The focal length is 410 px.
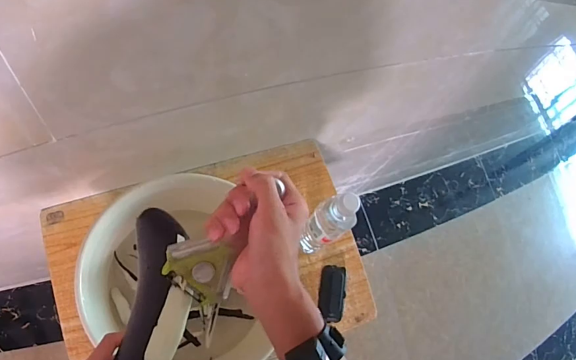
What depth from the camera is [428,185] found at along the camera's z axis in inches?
77.11

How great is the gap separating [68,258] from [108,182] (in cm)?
16.9

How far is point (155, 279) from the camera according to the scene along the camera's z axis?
394mm

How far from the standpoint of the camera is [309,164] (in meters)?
0.88

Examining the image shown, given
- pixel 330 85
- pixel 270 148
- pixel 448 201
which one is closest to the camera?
pixel 330 85

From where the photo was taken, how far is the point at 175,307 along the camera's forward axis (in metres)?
0.39

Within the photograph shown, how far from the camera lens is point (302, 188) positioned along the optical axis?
873 mm

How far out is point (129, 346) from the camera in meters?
0.37

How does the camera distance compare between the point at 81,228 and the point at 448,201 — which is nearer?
the point at 81,228

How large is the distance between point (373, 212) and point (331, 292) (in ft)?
3.48

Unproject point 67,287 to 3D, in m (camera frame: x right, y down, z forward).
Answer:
(-0.407, 0.206, 0.665)

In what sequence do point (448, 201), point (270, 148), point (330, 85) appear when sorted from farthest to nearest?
1. point (448, 201)
2. point (270, 148)
3. point (330, 85)

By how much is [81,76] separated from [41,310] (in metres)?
1.26

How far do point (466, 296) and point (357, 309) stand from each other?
1245mm

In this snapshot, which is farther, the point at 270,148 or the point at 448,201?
the point at 448,201

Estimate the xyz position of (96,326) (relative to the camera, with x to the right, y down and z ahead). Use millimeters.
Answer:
(-285, 229, 546)

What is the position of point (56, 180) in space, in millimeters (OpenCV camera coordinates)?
(-401, -2, 629)

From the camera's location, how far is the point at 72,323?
64.8 centimetres

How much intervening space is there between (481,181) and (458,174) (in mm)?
155

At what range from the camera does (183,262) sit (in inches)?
15.43

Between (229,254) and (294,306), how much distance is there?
8.9 centimetres

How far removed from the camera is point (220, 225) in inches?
15.58

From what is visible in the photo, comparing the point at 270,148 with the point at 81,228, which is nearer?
the point at 81,228
